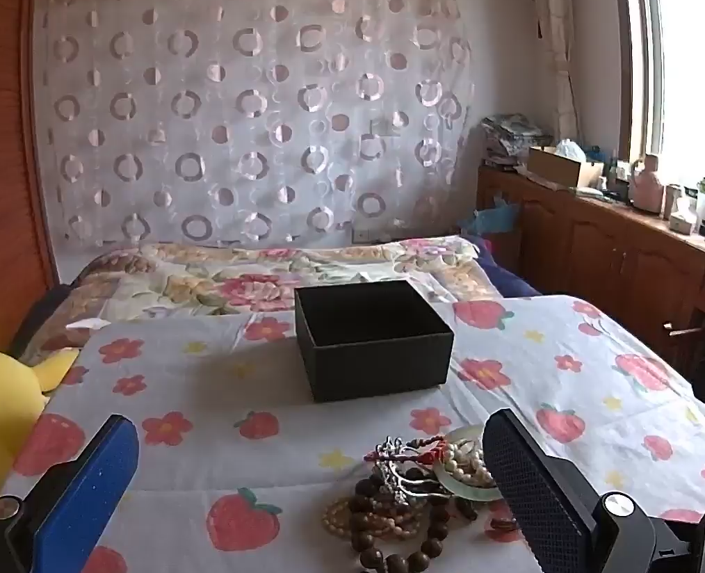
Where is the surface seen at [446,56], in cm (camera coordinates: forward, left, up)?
(207.6, -54.1, 125.6)

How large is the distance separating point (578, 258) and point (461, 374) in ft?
5.116

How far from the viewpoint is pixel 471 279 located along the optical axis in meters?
1.334

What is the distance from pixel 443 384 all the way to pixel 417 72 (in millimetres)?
2100

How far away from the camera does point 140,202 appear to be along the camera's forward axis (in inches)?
78.24

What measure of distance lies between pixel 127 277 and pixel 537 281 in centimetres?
178.1

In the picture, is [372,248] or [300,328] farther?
[372,248]

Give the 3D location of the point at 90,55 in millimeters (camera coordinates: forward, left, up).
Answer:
(1621, 1277, 1183)

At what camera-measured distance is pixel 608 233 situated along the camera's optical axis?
149.8 centimetres

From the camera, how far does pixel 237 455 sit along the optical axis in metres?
0.301

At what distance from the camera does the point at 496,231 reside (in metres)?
2.023

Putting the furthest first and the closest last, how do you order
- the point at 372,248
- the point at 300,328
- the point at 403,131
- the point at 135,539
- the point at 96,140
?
the point at 403,131 > the point at 96,140 > the point at 372,248 > the point at 300,328 > the point at 135,539

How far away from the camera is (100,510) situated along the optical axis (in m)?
0.075

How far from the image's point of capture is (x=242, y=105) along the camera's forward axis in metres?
1.944

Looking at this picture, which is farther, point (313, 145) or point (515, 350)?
point (313, 145)

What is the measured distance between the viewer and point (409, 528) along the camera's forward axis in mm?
243

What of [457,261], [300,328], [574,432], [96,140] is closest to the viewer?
[574,432]

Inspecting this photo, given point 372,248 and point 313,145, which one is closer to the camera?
point 372,248

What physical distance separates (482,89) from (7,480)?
2580 mm

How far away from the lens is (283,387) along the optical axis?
384mm

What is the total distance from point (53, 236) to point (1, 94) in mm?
1350

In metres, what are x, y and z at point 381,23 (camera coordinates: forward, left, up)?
(1.936, -0.180, 1.368)

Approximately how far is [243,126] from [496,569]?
2.121 metres
